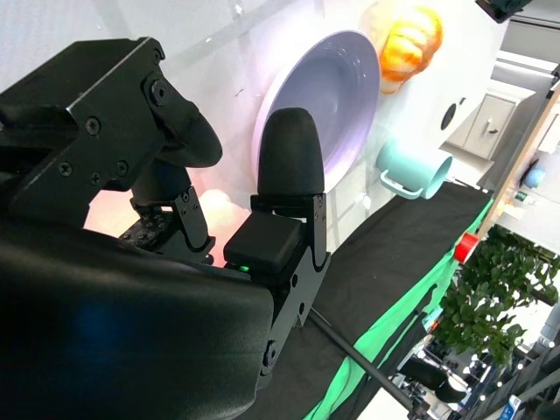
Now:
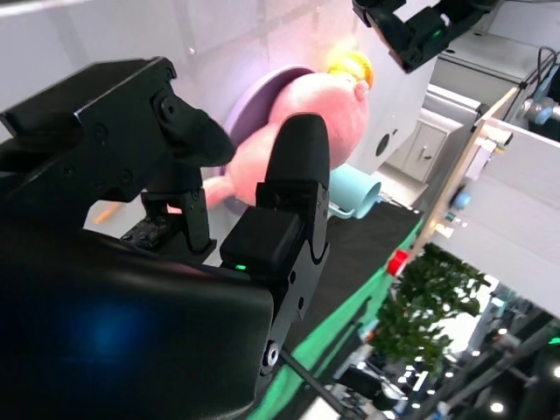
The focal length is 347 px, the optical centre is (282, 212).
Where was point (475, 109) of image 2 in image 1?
[551, 73]
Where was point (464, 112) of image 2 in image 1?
[537, 78]
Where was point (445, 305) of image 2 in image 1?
[515, 293]
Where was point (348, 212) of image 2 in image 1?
[415, 191]
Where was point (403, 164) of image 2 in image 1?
[465, 140]
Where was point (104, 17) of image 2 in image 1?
out of view
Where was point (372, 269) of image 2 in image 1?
[438, 254]
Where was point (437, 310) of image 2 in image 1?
[506, 297]
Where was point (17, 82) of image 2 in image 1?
[50, 52]
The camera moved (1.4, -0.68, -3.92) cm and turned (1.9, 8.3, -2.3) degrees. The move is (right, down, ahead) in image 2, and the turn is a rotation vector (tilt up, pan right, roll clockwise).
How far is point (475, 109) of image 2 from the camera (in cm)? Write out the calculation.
In image 1: (551, 73)
Lens distortion: small
Corrected for the turn = (551, 73) rotated by (-1.9, -8.3, 2.3) degrees = (480, 107)
Parallax in x = 480 - 475 = 5 px, too small to triangulate
Estimated depth ≈ 193.4 cm
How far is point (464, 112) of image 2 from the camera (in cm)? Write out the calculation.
In image 1: (537, 78)
Lens distortion: small
Corrected for the turn = (537, 78) rotated by (-1.9, -8.3, 2.3) degrees = (469, 110)
Parallax in x = 469 - 464 = 5 px, too small to triangulate
Estimated depth ≈ 195.7 cm
